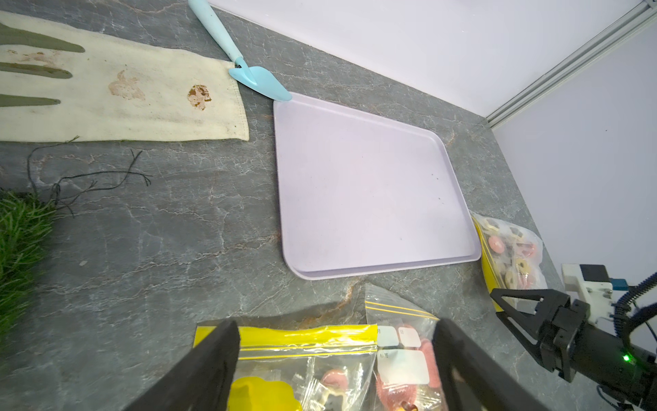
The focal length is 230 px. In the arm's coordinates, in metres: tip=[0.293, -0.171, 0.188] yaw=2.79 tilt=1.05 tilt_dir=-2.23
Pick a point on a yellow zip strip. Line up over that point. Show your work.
Yellow zip strip: pixel (313, 354)
Going straight down, the gripper lands at: (255, 337)
Error right in the picture ≈ 0.055 m
Error up in the picture ≈ -0.014 m
Picture right, in the arm's axes = (cos(yaw), sin(yaw)) = (cos(2.79), sin(2.79)) = (-0.939, 0.344)
Picture up, in the arm's axes = (-sin(yaw), cos(yaw)) = (-0.344, -0.939)
Move = error right × picture right + error up × picture up = 0.055 × (-0.939, 0.344) + (-0.014) × (-0.344, -0.939) = (-0.047, 0.032) m
New position = tip + move = (0.293, -0.171) + (-0.047, 0.032) = (0.246, -0.139) m
Distance to move = √((-0.047)² + 0.032²) = 0.057 m
Lined up before moving (within 0.02 m)? 0.057 ≥ 0.02, so no
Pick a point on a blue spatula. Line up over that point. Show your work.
Blue spatula: pixel (256, 77)
Going straight down, the gripper lands at: (255, 337)
Error right in the picture ≈ -0.047 m
Error up in the picture ≈ 0.326 m
Picture right, in the arm's axes = (cos(yaw), sin(yaw)) = (cos(2.79), sin(2.79)) = (-0.939, 0.344)
Picture up, in the arm's axes = (-sin(yaw), cos(yaw)) = (-0.344, -0.939)
Move = error right × picture right + error up × picture up = -0.047 × (-0.939, 0.344) + 0.326 × (-0.344, -0.939) = (-0.068, -0.322) m
New position = tip + move = (0.293, -0.171) + (-0.068, -0.322) = (0.225, -0.493) m
Distance to move = √((-0.068)² + (-0.322)²) = 0.329 m
Lined up before moving (within 0.02 m)? 0.329 ≥ 0.02, so no
